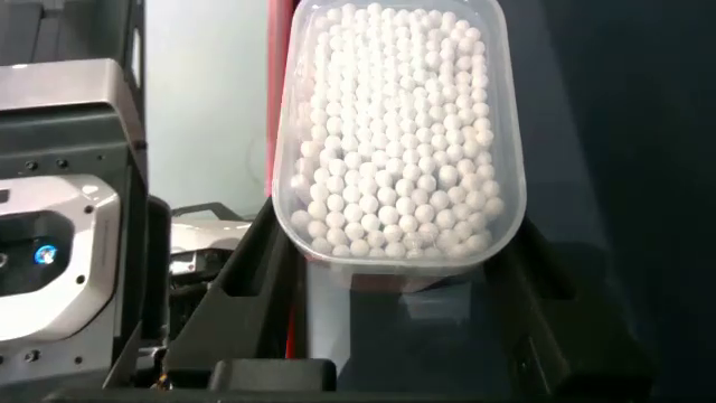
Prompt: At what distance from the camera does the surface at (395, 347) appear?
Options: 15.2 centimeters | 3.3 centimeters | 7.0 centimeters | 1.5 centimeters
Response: 15.2 centimeters

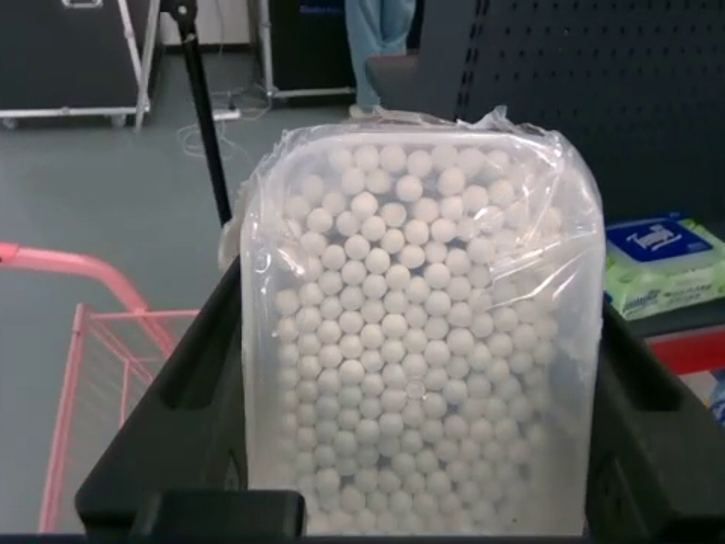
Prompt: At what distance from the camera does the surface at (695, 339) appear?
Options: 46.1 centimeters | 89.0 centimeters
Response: 46.1 centimeters

